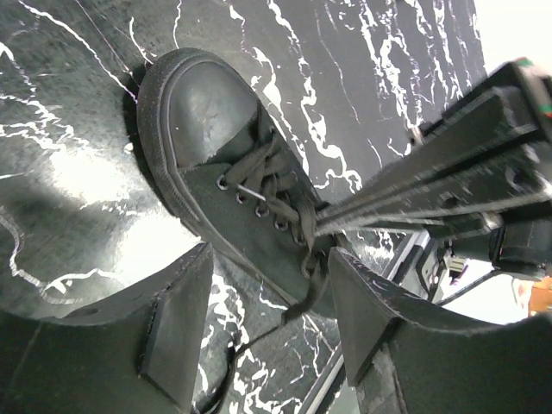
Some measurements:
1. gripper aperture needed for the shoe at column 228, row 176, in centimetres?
8.7 centimetres
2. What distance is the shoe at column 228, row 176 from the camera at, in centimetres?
19.9 centimetres
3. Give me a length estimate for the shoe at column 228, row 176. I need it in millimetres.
172 millimetres
